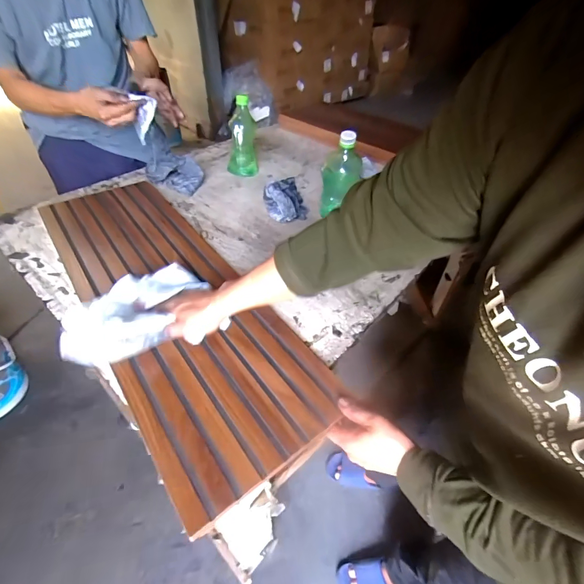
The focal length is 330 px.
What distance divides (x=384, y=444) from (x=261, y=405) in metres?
0.162

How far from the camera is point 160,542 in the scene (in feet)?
3.275

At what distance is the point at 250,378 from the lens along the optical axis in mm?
468

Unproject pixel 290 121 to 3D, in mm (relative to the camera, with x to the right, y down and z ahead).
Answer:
(-4, -580, 1126)

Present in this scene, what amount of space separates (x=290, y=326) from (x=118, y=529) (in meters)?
0.981

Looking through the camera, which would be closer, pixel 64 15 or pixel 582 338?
pixel 582 338

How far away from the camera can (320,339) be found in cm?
53.6

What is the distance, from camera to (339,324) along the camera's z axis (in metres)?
0.562

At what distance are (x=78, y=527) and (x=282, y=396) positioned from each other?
105.5 centimetres

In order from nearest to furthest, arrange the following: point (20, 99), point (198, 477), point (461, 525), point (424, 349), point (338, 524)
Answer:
point (461, 525), point (198, 477), point (20, 99), point (338, 524), point (424, 349)

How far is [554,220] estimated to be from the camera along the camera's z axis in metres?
0.197

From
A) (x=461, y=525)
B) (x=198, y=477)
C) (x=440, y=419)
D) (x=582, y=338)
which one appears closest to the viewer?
(x=582, y=338)

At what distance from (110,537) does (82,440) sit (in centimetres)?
34.3

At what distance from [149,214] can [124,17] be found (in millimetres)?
595

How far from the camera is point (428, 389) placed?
1445 mm

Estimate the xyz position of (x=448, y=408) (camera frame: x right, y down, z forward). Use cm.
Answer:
(64.9, 48.4, 137.7)

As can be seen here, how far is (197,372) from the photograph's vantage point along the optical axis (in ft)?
1.552

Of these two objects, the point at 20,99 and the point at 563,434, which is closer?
the point at 563,434

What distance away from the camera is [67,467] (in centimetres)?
115.2

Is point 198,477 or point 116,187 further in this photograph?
point 116,187

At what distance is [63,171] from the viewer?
3.223ft

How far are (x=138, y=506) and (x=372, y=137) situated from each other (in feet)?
4.713

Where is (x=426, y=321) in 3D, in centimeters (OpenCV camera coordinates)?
(62.4, 13.8, 153.1)
